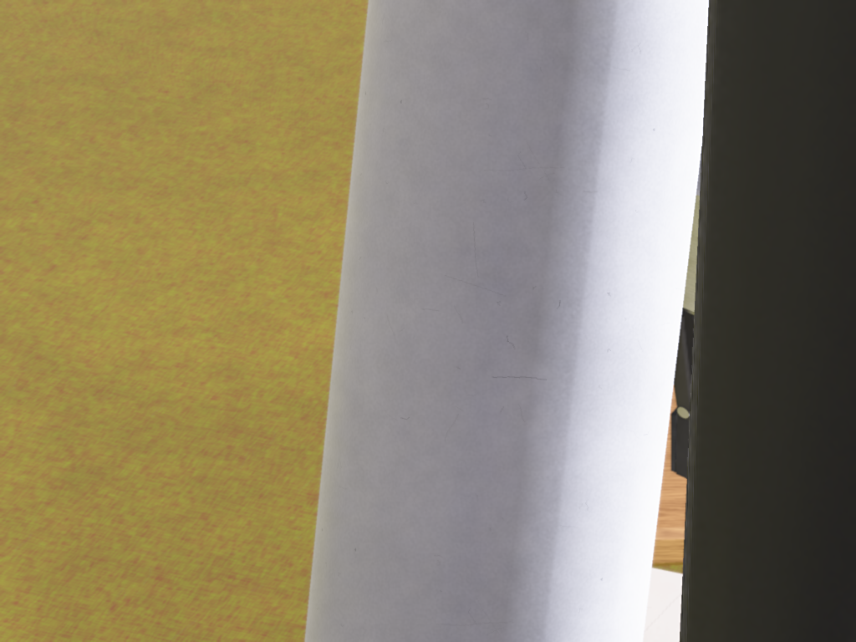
How far off is the spot at <317, 115> from whoever took this picture?
Options: 1.9 meters | 0.5 meters | 3.8 meters | 0.9 meters
3.8 meters
What's the z-distance of the spot at <311, 512> from the camera?
Options: 5.3 meters | 2.7 meters
2.7 meters
Depth reading at the spot at <311, 339>?
Options: 3.1 meters | 4.4 meters
3.1 meters
